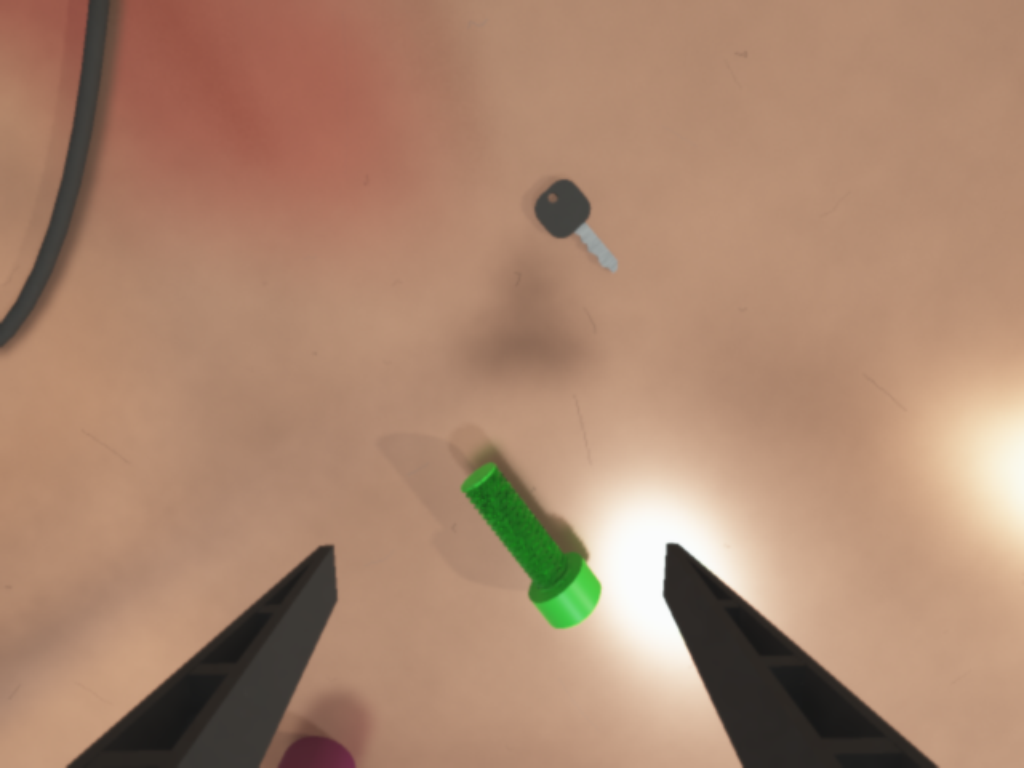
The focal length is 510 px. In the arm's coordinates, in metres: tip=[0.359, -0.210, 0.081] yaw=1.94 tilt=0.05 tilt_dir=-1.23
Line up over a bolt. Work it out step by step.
Bolt: pixel (535, 551)
Where the gripper would land: (515, 416)
Error right in the image ≈ 0.009 m
Error up in the image ≈ -0.056 m
Image right, in the arm's axes = (cos(yaw), sin(yaw)) = (cos(1.94), sin(1.94)) = (-0.361, 0.933)
Image up, in the arm's axes = (-sin(yaw), cos(yaw)) = (-0.933, -0.361)
Move = error right · image right + error up · image up = 0.009 · (-0.361, 0.933) + (-0.056) · (-0.933, -0.361) = (0.049, 0.029) m
Goal = tip + move = (0.359, -0.210) + (0.049, 0.029) = (0.408, -0.181) m
Length of the move = √(0.049² + 0.029²) = 0.057 m
Lined up already (within 0.02 m)? 0.057 ≥ 0.02, so no
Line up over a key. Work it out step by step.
Key: pixel (572, 220)
Where the gripper would land: (515, 416)
Error right in the image ≈ 0.024 m
Error up in the image ≈ 0.088 m
Image right, in the arm's axes = (cos(yaw), sin(yaw)) = (cos(1.94), sin(1.94)) = (-0.361, 0.933)
Image up, in the arm's axes = (-sin(yaw), cos(yaw)) = (-0.933, -0.361)
Move = error right · image right + error up · image up = 0.024 · (-0.361, 0.933) + 0.088 · (-0.933, -0.361) = (-0.091, -0.009) m
Goal = tip + move = (0.359, -0.210) + (-0.091, -0.009) = (0.268, -0.219) m
Length of the move = √((-0.091)² + (-0.009)²) = 0.091 m
Lined up already (within 0.02 m)? 0.091 ≥ 0.02, so no
